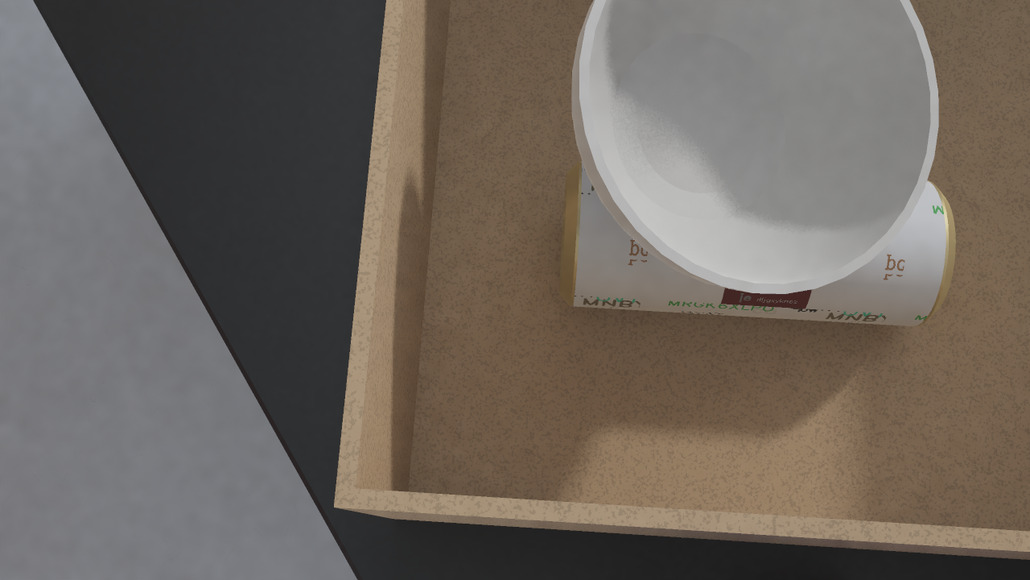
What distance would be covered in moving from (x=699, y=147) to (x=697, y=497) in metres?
0.129

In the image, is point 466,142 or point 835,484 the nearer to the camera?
point 835,484

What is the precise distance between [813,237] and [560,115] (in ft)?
0.417

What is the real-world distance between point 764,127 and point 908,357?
0.111 m

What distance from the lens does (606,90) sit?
0.330 meters

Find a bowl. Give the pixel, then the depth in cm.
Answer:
(756, 132), 35.0 cm

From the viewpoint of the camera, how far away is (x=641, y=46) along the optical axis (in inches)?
13.27

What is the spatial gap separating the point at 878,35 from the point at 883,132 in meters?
0.031

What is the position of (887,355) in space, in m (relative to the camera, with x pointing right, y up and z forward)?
(0.142, -0.025, 0.388)

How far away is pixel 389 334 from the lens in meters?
0.308

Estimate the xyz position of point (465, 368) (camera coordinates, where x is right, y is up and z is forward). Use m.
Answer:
(-0.019, -0.030, 0.389)

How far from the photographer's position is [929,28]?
42.1cm

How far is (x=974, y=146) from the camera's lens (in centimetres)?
40.8

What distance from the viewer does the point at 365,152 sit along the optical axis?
16.29 inches

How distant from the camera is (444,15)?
407mm

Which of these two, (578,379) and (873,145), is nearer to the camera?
(873,145)

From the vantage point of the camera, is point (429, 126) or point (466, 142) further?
point (466, 142)

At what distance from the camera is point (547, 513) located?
0.261 metres
